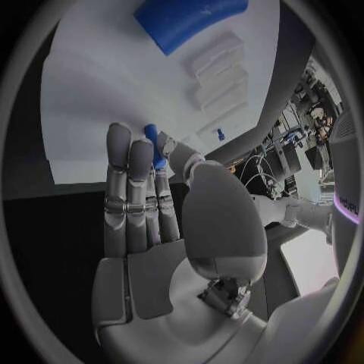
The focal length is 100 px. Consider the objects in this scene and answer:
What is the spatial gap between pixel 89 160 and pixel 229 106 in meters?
0.244

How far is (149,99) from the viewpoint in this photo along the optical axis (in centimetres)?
9.5

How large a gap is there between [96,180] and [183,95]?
0.242 meters

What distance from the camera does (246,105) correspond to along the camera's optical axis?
0.488ft

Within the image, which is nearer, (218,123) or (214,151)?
(218,123)

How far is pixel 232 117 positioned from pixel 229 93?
7.1 centimetres

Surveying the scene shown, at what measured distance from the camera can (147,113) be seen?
0.363 ft

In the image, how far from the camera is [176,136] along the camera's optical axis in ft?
0.603

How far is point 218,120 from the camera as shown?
17.3 centimetres

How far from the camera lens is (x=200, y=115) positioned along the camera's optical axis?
0.152m

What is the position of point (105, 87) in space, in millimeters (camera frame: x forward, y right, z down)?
(61, -64, -66)

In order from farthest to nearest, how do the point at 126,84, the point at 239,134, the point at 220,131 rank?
the point at 239,134 > the point at 220,131 > the point at 126,84

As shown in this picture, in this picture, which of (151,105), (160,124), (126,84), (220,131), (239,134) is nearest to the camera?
(126,84)

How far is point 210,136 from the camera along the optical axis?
0.222 metres

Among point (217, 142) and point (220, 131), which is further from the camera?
point (217, 142)

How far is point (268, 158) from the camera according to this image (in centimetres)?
100.8

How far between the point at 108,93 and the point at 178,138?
0.142 meters

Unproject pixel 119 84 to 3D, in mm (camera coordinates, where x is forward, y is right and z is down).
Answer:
(65, -53, -69)

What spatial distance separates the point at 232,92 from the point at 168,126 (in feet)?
0.354

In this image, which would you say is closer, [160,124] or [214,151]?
[160,124]

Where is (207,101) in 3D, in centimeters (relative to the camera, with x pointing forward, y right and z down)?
(12.3, 4.0, -9.0)

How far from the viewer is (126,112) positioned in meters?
0.094

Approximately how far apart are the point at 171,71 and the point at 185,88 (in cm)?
2.7
